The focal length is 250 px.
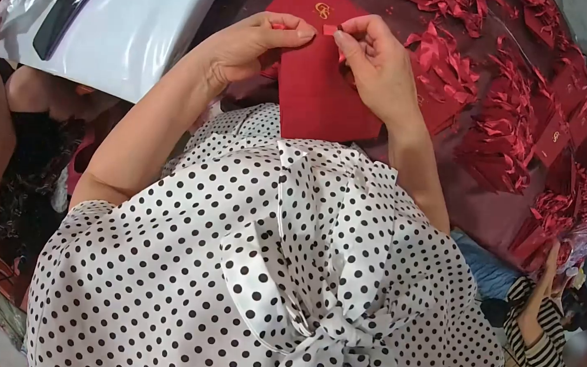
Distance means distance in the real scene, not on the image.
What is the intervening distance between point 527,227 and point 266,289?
3.044 ft

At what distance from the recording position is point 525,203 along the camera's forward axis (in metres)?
0.531

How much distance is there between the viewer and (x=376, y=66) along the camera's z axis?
216mm

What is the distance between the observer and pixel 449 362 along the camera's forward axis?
0.452 ft

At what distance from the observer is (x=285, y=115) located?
27.9 centimetres

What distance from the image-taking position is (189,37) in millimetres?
302

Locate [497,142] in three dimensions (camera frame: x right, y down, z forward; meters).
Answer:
(0.387, -0.085, 0.360)

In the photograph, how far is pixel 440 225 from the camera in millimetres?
276

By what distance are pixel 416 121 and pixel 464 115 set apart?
0.342 metres

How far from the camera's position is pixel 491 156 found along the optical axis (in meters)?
0.380

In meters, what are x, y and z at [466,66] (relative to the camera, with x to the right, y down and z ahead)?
(0.335, -0.234, 0.369)

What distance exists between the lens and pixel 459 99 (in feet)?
1.159

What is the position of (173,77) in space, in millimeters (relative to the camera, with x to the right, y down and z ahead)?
(-118, -107, 215)

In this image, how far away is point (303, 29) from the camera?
226 millimetres
